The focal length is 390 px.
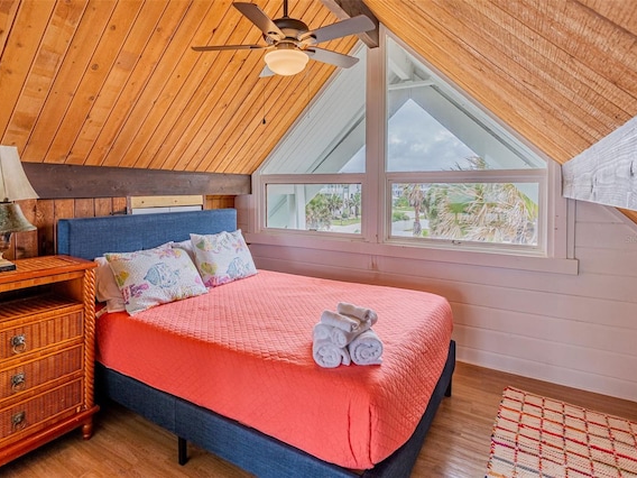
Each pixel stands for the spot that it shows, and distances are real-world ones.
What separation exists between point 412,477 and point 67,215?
282cm

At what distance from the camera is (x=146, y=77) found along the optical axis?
2.54 meters

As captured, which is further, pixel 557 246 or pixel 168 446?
pixel 557 246

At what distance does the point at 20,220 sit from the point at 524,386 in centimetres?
349

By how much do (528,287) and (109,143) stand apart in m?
3.35

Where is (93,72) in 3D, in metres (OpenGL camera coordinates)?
(-1.35, 1.00, -2.29)

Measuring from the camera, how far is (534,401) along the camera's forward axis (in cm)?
271

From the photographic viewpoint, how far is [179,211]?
3.62 metres

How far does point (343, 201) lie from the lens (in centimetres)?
395

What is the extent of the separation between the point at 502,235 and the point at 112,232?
3.08 metres

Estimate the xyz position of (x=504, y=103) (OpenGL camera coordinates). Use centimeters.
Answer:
(115, 84, -245)

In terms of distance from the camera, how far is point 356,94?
379 centimetres

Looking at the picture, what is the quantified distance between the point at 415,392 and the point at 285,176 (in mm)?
2938

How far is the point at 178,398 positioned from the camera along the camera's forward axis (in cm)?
204

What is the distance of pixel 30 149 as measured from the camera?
2430mm

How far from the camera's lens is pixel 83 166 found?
9.24 ft

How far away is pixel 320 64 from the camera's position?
3.69m

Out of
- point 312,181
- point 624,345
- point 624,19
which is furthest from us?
point 312,181

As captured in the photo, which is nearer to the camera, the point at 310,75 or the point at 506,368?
the point at 506,368

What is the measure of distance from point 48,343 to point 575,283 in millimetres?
3463

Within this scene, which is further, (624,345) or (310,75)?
(310,75)

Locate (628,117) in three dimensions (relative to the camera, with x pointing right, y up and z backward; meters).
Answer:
(0.94, 0.37, -1.21)

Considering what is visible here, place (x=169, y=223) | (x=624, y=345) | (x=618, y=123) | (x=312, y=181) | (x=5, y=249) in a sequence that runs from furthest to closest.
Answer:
(x=312, y=181), (x=169, y=223), (x=624, y=345), (x=5, y=249), (x=618, y=123)
